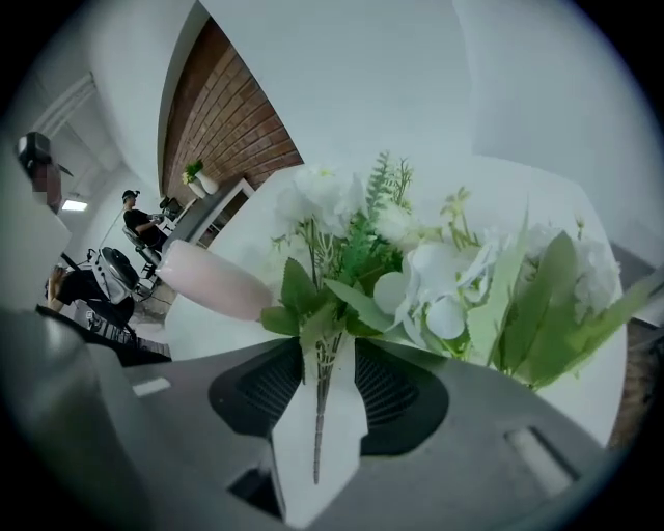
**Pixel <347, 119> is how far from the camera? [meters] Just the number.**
0.251

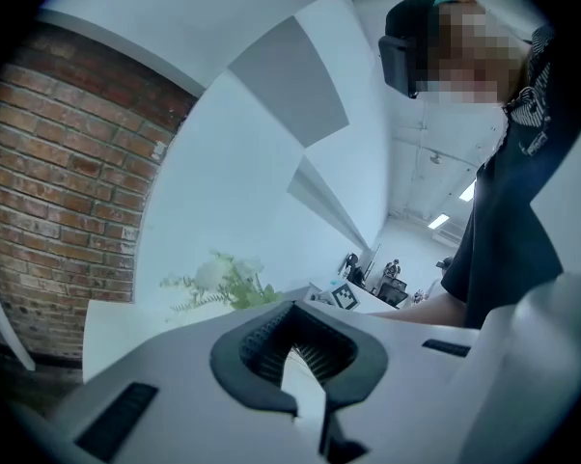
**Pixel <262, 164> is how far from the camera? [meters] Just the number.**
0.453

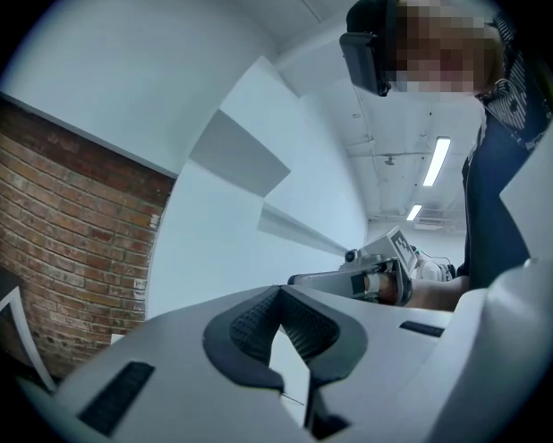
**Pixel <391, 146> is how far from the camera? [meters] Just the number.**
1.580

